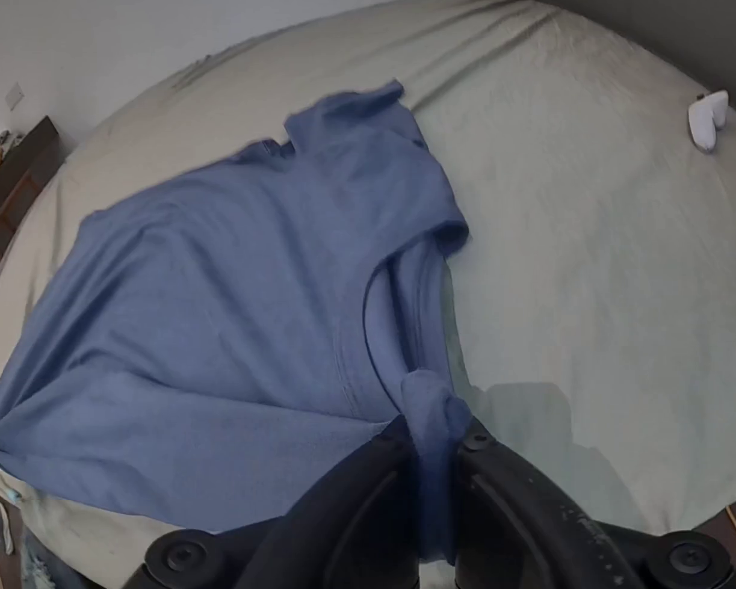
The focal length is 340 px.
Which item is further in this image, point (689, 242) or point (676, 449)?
point (689, 242)

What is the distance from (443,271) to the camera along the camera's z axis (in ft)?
0.76

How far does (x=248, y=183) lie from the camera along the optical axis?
37.3cm

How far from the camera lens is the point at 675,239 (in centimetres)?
19.7

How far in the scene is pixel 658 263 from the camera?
0.19 meters

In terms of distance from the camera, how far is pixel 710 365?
143 millimetres

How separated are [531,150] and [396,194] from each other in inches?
6.06

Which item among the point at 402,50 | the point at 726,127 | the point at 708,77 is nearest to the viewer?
the point at 726,127

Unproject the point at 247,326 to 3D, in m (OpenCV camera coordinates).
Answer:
(-0.094, 0.025, 0.256)

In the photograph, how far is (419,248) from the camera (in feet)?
0.78

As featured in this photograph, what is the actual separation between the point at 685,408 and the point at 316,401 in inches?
9.17

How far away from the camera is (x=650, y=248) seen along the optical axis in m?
0.20

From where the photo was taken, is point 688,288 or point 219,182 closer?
point 688,288

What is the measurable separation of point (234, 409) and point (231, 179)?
0.29 metres

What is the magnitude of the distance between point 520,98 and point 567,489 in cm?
43.3

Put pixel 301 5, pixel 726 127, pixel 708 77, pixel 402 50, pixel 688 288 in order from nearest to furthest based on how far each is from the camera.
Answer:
pixel 688 288 < pixel 726 127 < pixel 708 77 < pixel 402 50 < pixel 301 5

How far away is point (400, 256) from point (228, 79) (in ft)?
2.81

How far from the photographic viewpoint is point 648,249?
0.664 feet

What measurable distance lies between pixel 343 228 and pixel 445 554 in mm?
237

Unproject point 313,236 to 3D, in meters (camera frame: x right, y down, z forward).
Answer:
(-0.047, -0.048, 0.286)

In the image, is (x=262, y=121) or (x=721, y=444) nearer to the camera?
(x=721, y=444)

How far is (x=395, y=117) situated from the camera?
1.239 feet

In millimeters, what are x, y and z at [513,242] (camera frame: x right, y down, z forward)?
(111, -40, 245)
